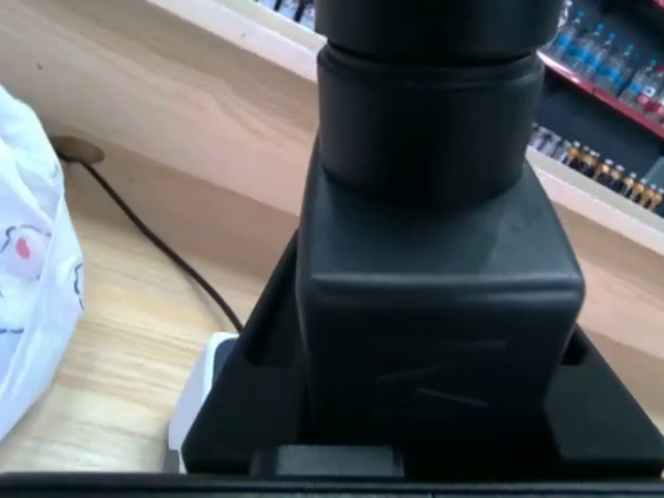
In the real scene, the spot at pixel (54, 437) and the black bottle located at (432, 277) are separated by 9.0 inches, point to point.
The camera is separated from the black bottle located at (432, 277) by 2.2 inches.
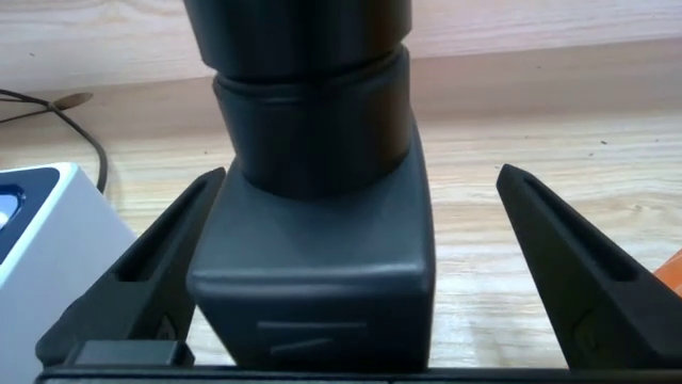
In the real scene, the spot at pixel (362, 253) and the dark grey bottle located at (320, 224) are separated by 0.4 inches, point to point.
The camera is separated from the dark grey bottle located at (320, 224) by 2.3 inches.
